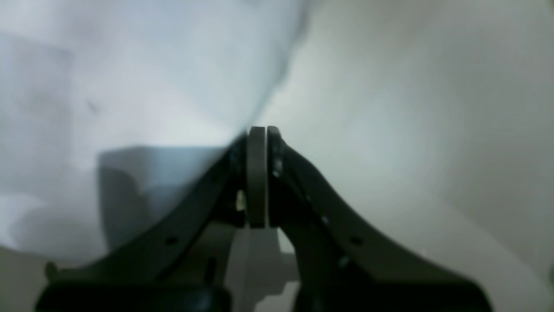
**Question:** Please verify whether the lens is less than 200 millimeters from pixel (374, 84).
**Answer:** Yes.

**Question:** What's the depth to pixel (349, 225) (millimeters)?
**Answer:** 63

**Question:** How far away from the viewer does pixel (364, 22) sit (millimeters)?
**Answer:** 119

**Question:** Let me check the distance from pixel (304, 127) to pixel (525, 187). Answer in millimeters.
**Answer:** 155

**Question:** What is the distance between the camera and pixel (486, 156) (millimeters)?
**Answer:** 143

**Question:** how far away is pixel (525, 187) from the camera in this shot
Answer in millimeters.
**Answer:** 152

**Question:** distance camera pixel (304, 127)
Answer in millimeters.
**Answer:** 121

